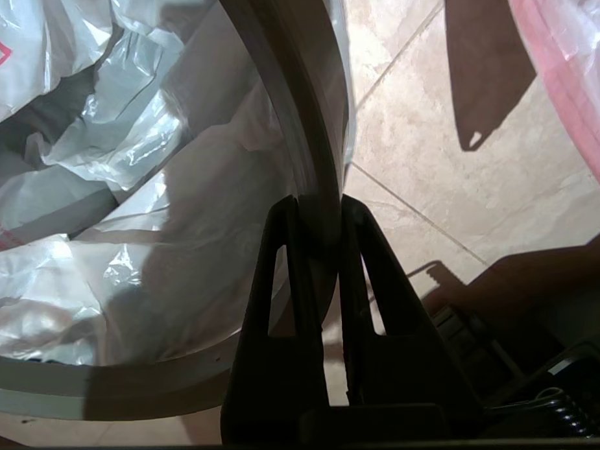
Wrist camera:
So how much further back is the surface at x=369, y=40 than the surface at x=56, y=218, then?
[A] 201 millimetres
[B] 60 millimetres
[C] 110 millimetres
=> [A]
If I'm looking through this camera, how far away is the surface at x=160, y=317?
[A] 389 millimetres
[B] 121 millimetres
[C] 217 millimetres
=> [C]
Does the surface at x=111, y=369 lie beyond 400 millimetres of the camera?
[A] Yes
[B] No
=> [B]
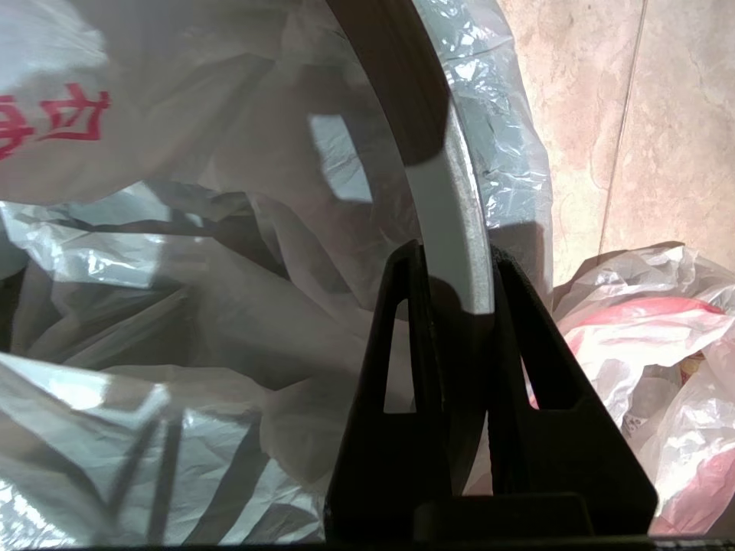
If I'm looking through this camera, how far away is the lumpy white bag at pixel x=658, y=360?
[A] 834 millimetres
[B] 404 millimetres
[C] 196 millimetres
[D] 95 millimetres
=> [B]
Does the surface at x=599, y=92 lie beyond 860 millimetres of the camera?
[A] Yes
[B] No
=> [B]
